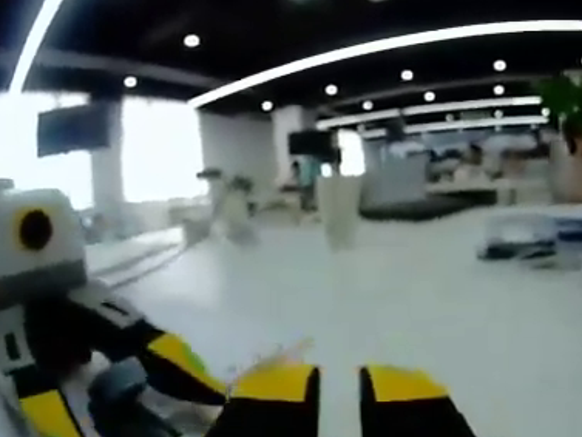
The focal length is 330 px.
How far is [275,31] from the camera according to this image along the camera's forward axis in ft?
12.040

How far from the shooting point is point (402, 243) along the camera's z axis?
1.829 feet

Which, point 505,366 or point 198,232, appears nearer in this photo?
point 505,366

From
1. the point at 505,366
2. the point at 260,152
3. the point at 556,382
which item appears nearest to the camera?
the point at 556,382

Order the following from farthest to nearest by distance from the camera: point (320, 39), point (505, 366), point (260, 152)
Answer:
1. point (260, 152)
2. point (320, 39)
3. point (505, 366)

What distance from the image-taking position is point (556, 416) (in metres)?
0.097

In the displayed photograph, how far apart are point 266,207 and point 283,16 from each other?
3.211 metres

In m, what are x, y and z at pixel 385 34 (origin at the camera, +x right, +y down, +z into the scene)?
(1.179, -2.450, 3.732)

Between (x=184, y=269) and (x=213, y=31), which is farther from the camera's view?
(x=213, y=31)

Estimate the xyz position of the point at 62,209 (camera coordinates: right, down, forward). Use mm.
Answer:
(-145, -6, 169)

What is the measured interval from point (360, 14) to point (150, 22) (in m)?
2.452

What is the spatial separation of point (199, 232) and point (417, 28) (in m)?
4.023

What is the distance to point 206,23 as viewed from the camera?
3.296 metres

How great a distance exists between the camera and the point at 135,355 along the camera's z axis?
158 millimetres

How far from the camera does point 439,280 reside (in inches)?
13.13

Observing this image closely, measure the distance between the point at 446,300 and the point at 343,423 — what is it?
18.3cm

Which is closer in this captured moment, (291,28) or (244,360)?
(244,360)

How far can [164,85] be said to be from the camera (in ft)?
15.989

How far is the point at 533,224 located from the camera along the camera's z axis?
0.369 metres

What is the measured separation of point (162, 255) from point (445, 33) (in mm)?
4251

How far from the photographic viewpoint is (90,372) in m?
0.194

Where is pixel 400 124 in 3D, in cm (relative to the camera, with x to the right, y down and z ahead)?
(139.2, -122.6, 394.4)

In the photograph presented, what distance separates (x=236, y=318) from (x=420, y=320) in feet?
0.547
